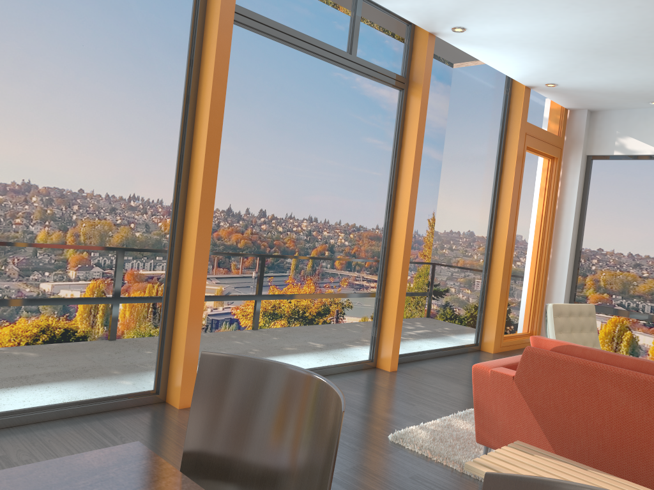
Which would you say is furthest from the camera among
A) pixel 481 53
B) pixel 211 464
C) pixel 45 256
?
pixel 481 53

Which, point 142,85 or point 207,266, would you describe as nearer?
point 142,85

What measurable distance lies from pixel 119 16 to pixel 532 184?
5.44 m

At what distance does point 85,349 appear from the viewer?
134 inches

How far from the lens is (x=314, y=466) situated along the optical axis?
1192mm

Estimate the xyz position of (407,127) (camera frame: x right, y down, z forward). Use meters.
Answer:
(0.75, -1.05, 5.28)

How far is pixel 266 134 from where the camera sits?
421 centimetres

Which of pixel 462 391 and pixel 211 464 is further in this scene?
pixel 462 391

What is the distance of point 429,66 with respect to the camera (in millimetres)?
5226

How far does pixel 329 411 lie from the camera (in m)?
1.18

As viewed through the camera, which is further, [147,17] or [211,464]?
[147,17]

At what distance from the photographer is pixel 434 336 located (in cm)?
609

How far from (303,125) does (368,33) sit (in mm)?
1112

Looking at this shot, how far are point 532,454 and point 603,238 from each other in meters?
5.48

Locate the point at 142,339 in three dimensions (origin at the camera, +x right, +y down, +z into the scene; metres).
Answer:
(-1.19, 0.65, 3.67)

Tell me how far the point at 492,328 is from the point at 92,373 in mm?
4678

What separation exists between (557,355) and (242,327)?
2.30 metres

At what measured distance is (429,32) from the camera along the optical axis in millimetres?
5169

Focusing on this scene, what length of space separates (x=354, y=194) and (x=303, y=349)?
1.40 meters

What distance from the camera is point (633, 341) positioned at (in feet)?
22.9

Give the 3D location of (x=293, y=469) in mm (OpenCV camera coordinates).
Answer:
(-74, 510, 1255)

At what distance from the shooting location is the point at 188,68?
370cm

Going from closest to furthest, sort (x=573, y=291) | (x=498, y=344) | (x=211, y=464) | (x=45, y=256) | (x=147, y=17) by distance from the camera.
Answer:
(x=211, y=464) < (x=45, y=256) < (x=147, y=17) < (x=498, y=344) < (x=573, y=291)
